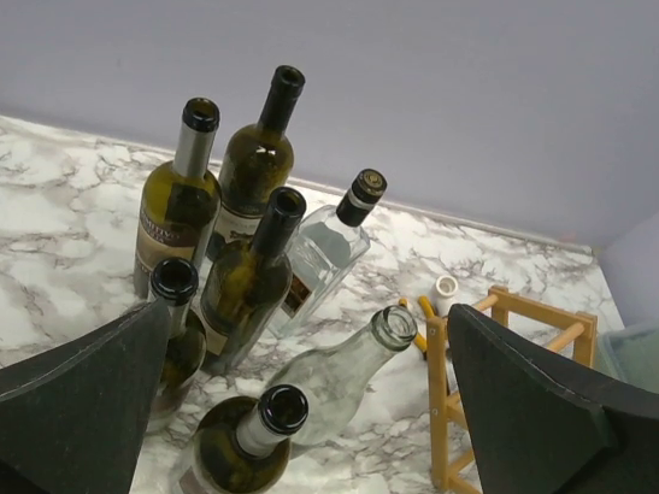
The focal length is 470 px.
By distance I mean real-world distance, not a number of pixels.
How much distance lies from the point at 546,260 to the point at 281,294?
0.67 meters

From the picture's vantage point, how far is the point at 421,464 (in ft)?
1.94

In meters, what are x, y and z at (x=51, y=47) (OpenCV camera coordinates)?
(-0.340, -0.243, 0.574)

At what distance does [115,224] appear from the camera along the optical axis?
2.009 feet

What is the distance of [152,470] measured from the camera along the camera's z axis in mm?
479

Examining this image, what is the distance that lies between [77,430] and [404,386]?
0.59m

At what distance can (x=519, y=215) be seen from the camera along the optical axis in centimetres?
90.4

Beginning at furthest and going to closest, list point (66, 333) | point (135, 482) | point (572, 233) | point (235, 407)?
point (572, 233) → point (66, 333) → point (135, 482) → point (235, 407)

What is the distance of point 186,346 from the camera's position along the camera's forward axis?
1.173ft

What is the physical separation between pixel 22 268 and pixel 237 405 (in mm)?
349

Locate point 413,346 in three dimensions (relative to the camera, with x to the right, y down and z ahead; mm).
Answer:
(123, 145, 688)

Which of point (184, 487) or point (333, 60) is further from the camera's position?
point (333, 60)

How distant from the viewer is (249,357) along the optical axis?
585mm

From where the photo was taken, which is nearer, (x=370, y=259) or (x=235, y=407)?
(x=235, y=407)

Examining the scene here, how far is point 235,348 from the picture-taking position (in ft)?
1.63

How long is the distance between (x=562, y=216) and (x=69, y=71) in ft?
2.82

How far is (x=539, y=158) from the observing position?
77.7 centimetres

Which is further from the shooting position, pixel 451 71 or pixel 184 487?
pixel 451 71

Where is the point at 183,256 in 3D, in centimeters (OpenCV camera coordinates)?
(-14.8, 0.9, 48.0)

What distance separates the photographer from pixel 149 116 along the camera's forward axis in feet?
2.19

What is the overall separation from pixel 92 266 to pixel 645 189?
92.1 centimetres

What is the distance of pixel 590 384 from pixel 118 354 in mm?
102

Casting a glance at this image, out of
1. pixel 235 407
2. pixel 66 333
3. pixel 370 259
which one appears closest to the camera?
pixel 235 407
